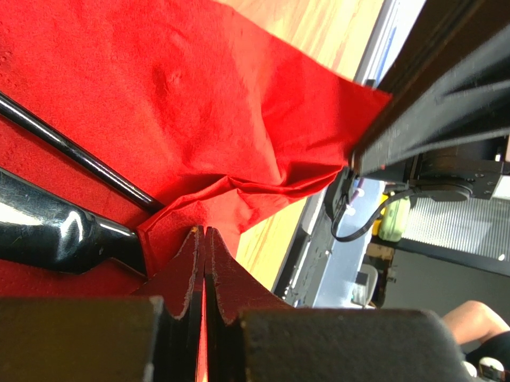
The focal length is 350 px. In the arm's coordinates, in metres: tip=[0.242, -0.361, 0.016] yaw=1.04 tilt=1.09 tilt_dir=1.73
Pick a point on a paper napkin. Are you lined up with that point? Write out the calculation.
Paper napkin: at (125, 79)
Where the gripper would land if lowered vertically: (188, 233)
Gap right in the image ~ -0.036 m
Gap up in the image ~ 0.063 m
Image right, in the arm's axes = (cos(yaw), sin(yaw)) = (cos(1.04), sin(1.04)) = (0.506, 0.862)
Image up, in the arm's axes = (-sin(yaw), cos(yaw)) = (-0.862, 0.506)
Move = gap right * image right + gap up * image up = -0.036 * (0.506, 0.862) + 0.063 * (-0.862, 0.506) = (-0.073, 0.001) m
Goal = tip + move = (0.242, -0.361) + (-0.073, 0.001) = (0.169, -0.360) m
Length of the move = sqrt((-0.073)**2 + 0.001**2) = 0.073 m
Lined up (within 0.02 m)? 0.073 >= 0.02, so no
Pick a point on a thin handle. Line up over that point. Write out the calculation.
Thin handle: at (65, 147)
Where the gripper would land if lowered vertically: (188, 233)
Gap right in the image ~ -0.060 m
Gap up in the image ~ 0.045 m
Image right, in the arm's axes = (cos(yaw), sin(yaw)) = (cos(1.04), sin(1.04)) = (0.506, 0.862)
Image up, in the arm's axes = (-sin(yaw), cos(yaw)) = (-0.862, 0.506)
Move = gap right * image right + gap up * image up = -0.060 * (0.506, 0.862) + 0.045 * (-0.862, 0.506) = (-0.069, -0.029) m
Goal = tip + move = (0.242, -0.361) + (-0.069, -0.029) = (0.173, -0.390) m
Length of the move = sqrt((-0.069)**2 + (-0.029)**2) = 0.075 m
Lined up already (within 0.02 m)? 0.075 >= 0.02, so no
